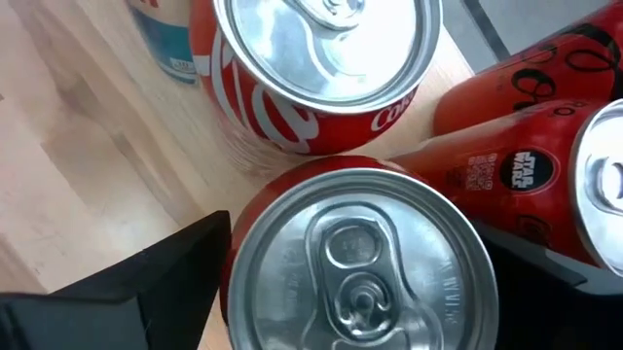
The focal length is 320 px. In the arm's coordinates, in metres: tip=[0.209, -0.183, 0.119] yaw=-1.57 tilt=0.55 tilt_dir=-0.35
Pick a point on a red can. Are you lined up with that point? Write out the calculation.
Red can: at (362, 261)
Where the gripper would land: (339, 226)
Error right in the image ≈ -0.007 m (as if seen from straight overhead; perspective puts the point's pixel right of the landing spot)
Error up in the image ≈ -0.007 m
Image right, in the arm's axes = (cos(yaw), sin(yaw)) = (cos(-1.57), sin(-1.57)) = (0.001, -1.000)
Image up, in the arm's axes = (-sin(yaw), cos(yaw)) = (1.000, 0.001)
Move = error right × image right + error up × image up = -0.007 × (0.001, -1.000) + (-0.007) × (1.000, 0.001) = (-0.007, 0.007) m
Goal = tip + move = (0.209, -0.183) + (-0.007, 0.007) = (0.202, -0.176) m
Distance to move = √((-0.007)² + 0.007²) = 0.010 m
Lined up (within 0.02 m)? 0.010 < 0.02, so yes
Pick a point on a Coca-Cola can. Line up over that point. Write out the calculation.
Coca-Cola can: at (321, 68)
Where the gripper would land: (339, 226)
Error right in the image ≈ -0.019 m
Error up in the image ≈ 0.032 m
Image right, in the arm's axes = (cos(yaw), sin(yaw)) = (cos(-1.57), sin(-1.57)) = (0.001, -1.000)
Image up, in the arm's axes = (-sin(yaw), cos(yaw)) = (1.000, 0.001)
Move = error right × image right + error up × image up = -0.019 × (0.001, -1.000) + 0.032 × (1.000, 0.001) = (0.032, 0.019) m
Goal = tip + move = (0.209, -0.183) + (0.032, 0.019) = (0.241, -0.164) m
Distance to move = √(0.032² + 0.019²) = 0.037 m
Lined up to begin with (within 0.02 m)? 0.037 ≥ 0.02, so no
